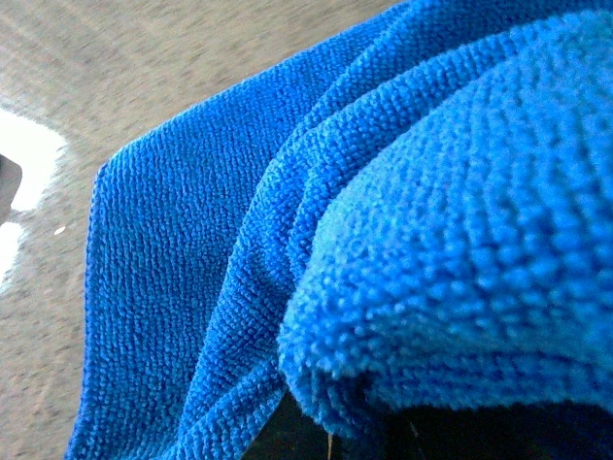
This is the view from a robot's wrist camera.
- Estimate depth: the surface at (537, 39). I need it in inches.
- ~3.1in
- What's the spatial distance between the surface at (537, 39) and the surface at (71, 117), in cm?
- ~19.1cm
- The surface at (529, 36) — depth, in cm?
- ~8.0cm
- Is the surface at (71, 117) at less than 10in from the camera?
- Yep
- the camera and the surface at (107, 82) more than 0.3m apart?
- Nope
